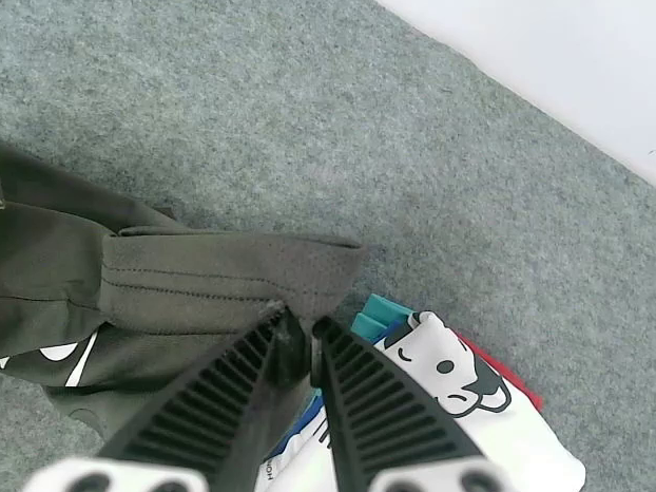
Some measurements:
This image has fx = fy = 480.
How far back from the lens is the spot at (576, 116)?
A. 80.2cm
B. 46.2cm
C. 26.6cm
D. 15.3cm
B
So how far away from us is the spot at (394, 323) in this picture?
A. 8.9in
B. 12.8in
B
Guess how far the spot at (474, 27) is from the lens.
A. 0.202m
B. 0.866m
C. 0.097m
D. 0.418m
D
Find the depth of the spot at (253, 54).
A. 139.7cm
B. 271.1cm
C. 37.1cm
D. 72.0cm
C
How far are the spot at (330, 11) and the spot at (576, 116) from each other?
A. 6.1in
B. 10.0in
B
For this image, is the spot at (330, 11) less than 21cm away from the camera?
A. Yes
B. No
B
